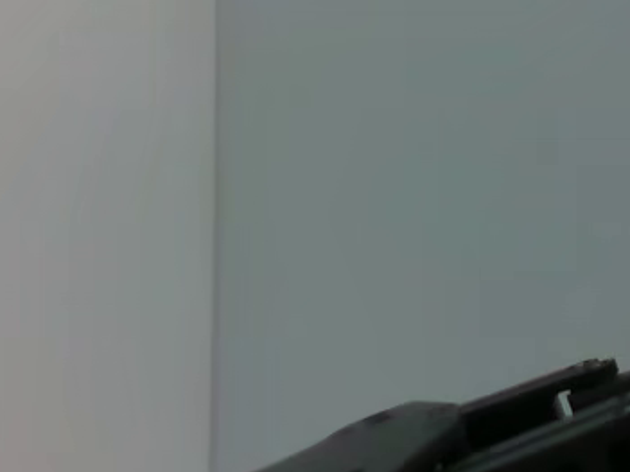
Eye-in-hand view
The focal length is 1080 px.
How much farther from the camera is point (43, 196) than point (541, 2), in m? Point (43, 196) sits 0.137m further back.
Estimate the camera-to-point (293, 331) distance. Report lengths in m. Maybe 0.769m.
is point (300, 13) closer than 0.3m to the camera Nope
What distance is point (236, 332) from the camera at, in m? I'd say 0.816m.
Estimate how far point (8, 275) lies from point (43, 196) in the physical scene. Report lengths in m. Best guess: 0.060m.
